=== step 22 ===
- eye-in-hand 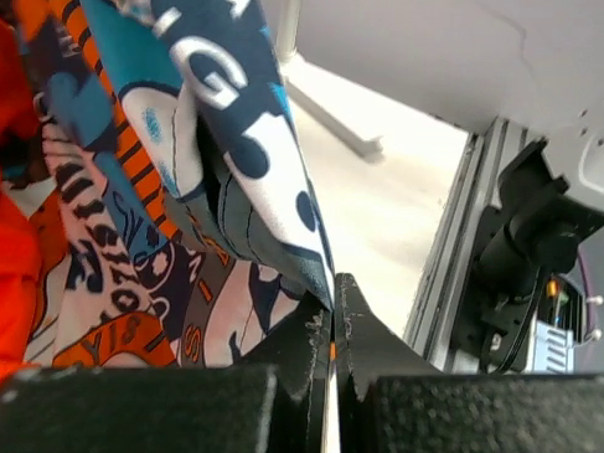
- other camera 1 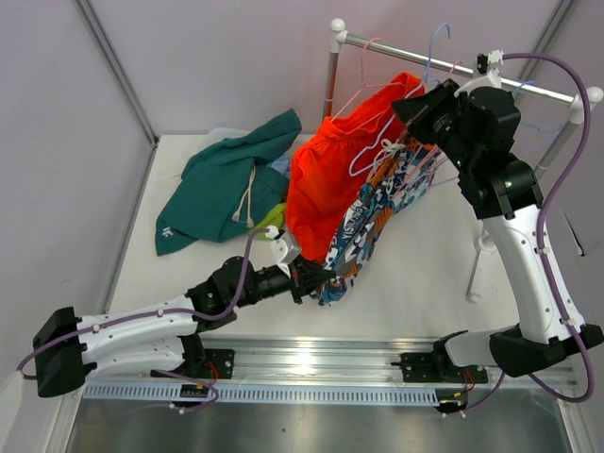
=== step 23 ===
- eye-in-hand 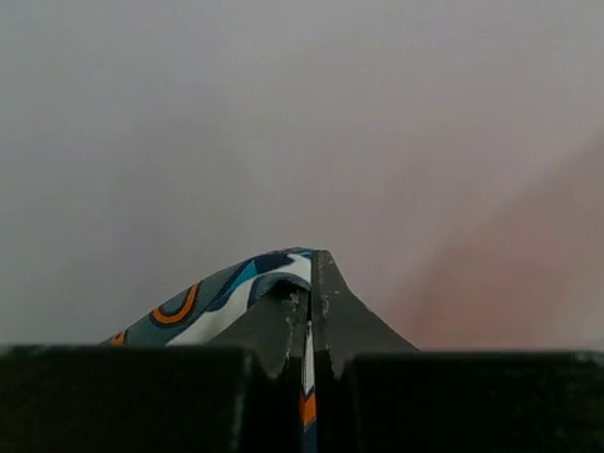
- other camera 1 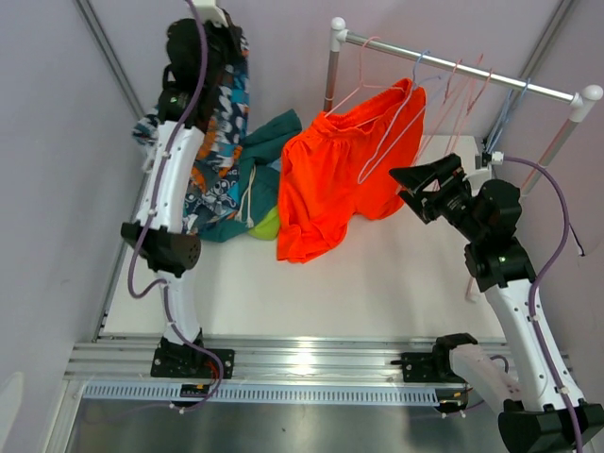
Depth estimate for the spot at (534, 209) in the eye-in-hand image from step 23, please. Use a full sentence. The range from the camera to the spot at (534, 209) in the eye-in-hand image from step 23 is 48.2 cm.
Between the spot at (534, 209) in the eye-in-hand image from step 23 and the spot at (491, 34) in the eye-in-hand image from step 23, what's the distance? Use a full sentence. The straight-line distance between the spot at (534, 209) in the eye-in-hand image from step 23 and the spot at (491, 34) in the eye-in-hand image from step 23 is 20.5 cm.
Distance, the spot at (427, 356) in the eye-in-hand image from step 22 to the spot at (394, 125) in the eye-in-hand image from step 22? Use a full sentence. Measured point to point, the spot at (427, 356) in the eye-in-hand image from step 22 and the spot at (394, 125) in the eye-in-hand image from step 22 are 33.3 cm apart.
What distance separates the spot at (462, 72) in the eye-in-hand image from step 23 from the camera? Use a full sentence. The image puts the spot at (462, 72) in the eye-in-hand image from step 23 at a depth of 36.3 cm.
